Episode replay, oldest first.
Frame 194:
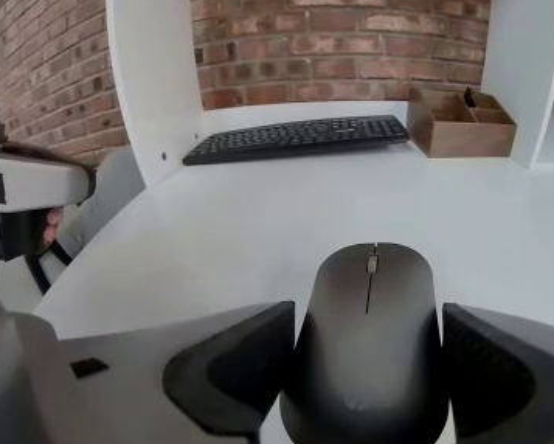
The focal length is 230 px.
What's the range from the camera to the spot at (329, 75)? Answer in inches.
Close to 20.2 inches.
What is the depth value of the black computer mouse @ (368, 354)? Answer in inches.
About 2.9 inches from the camera.
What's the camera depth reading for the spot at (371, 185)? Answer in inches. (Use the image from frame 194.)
12.3 inches.
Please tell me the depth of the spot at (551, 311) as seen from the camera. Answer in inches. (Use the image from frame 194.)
The spot at (551, 311) sits about 4.0 inches away.
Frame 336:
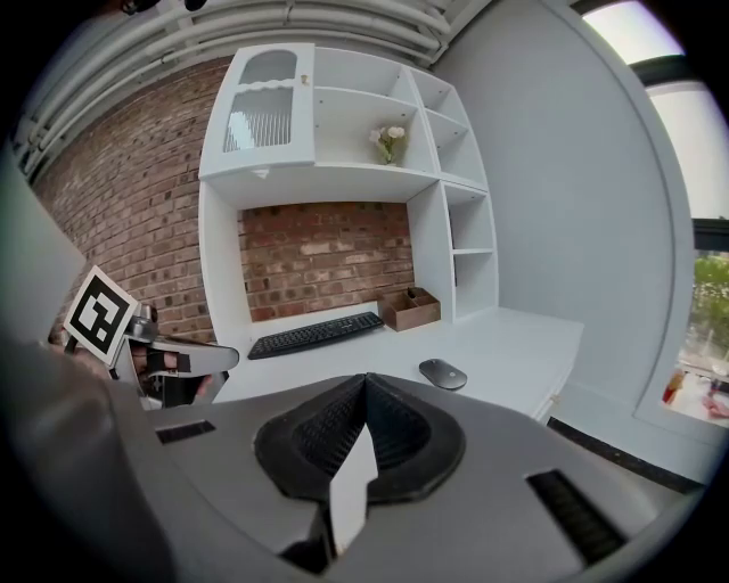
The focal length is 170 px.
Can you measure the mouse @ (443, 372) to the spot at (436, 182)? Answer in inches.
I get 23.1 inches.
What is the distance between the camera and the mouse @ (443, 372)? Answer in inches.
The camera is 11.5 inches from the mouse @ (443, 372).
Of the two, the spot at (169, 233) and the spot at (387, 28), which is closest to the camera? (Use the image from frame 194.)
The closer one is the spot at (169, 233).
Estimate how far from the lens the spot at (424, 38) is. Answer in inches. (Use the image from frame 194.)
15.4 inches from the camera.
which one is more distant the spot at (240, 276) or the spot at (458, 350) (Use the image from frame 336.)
The spot at (240, 276) is farther.
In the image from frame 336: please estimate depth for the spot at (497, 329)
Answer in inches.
It's 18.3 inches away.
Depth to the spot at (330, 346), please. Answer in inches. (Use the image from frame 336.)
20.2 inches or so.
